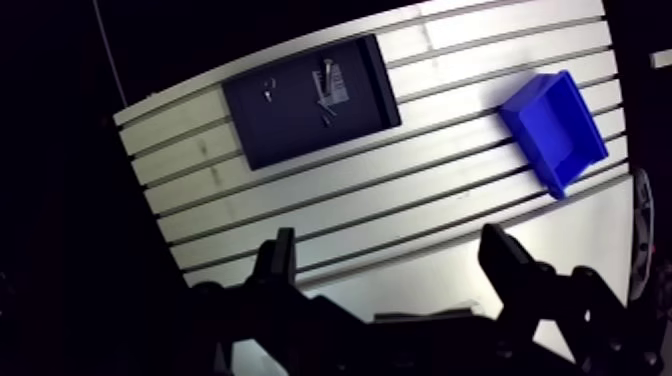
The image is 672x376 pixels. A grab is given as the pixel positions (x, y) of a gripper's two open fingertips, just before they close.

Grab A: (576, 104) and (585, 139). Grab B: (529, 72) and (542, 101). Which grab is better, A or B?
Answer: B

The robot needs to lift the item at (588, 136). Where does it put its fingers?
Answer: [[521, 164], [541, 131]]

